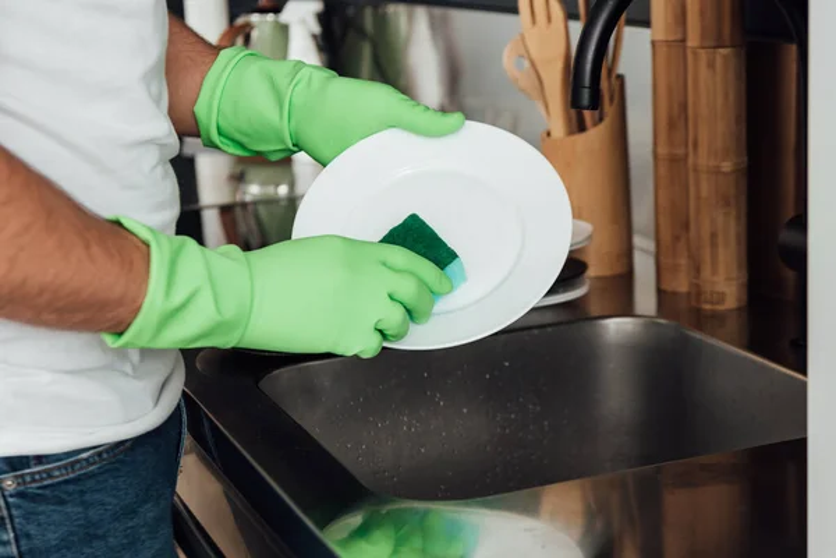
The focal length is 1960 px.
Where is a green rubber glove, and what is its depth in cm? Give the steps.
Pixel: (279, 295)
Edge pixels: (106, 334), (452, 286)
Size in the image = sqrt((452 - 106)^2 + (334 - 286)^2) = 349 px
Actual size: about 26.9 cm
Depth = focal length * actual size / size in the image = 1960 * 26.9 / 349 = 151.1 cm
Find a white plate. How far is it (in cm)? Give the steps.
Pixel: (463, 211)
Edge pixels: (329, 166), (560, 264)
Size in the image = sqrt((560 - 329)^2 + (264 - 166)^2) = 251 px
Actual size: about 21.8 cm
Depth = focal length * actual size / size in the image = 1960 * 21.8 / 251 = 170.2 cm
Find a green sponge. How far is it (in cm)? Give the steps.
Pixel: (427, 246)
Edge pixels: (397, 225), (466, 275)
Size in the image = sqrt((466 - 397)^2 + (275 - 225)^2) = 85 px
Actual size: about 7.2 cm
Depth = focal length * actual size / size in the image = 1960 * 7.2 / 85 = 166.0 cm
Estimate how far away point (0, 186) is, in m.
1.344
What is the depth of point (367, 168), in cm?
170.2
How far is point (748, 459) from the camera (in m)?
1.589
